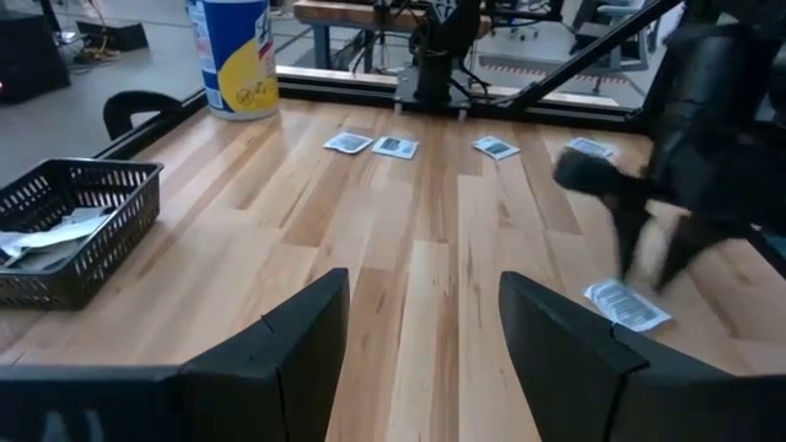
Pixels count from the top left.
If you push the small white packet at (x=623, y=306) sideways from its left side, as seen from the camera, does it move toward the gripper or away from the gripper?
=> away from the gripper
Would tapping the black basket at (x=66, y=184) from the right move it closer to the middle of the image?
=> no
